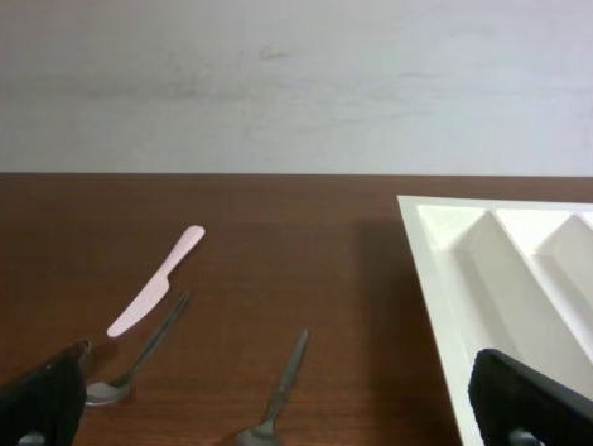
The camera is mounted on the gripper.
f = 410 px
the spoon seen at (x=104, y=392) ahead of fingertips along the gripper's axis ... 13.0cm
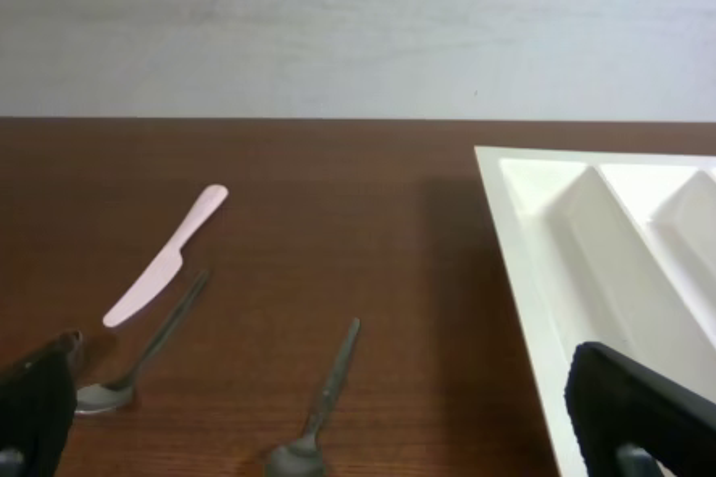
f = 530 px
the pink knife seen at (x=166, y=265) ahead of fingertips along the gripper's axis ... 24.6cm
